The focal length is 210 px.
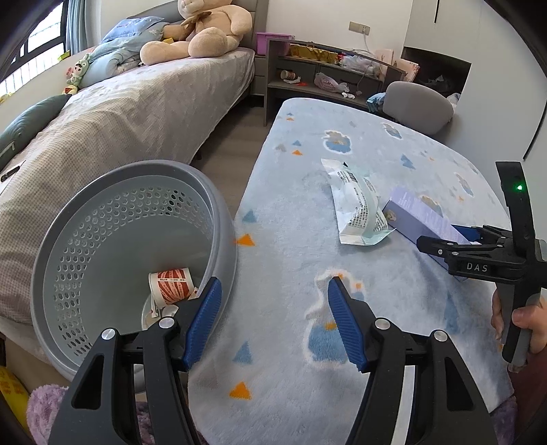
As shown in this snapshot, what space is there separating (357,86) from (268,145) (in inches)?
53.70

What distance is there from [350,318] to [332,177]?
0.583ft

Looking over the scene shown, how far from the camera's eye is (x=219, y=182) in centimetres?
88.4

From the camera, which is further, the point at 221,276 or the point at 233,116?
the point at 233,116

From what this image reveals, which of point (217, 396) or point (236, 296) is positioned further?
point (236, 296)

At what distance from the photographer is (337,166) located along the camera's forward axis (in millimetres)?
228

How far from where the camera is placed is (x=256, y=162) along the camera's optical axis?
277mm

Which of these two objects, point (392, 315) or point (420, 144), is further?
point (420, 144)

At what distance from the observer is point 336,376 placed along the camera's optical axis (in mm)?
131

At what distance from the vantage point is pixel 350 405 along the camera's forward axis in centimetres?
11.5

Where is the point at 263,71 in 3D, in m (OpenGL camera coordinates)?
(-0.084, 1.152, -1.167)

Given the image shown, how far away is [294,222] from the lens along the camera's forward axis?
0.22m

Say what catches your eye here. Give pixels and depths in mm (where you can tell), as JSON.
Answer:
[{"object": "cluttered low shelf", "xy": [325, 75], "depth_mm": 1005}, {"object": "grey chair", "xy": [417, 103], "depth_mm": 606}, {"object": "large teddy bear", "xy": [202, 34]}, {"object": "carton", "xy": [421, 216], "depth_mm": 200}, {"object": "packet", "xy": [359, 209], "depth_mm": 197}, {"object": "red-and-white cup", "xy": [173, 279], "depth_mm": 343}]

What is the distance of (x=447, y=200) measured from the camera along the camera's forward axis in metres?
0.28

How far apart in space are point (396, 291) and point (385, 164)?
0.764 ft

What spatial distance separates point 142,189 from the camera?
24.4 centimetres

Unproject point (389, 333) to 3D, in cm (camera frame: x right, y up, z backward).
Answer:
(4.4, -3.9, -6.6)

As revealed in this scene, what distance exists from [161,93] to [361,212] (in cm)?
67.4
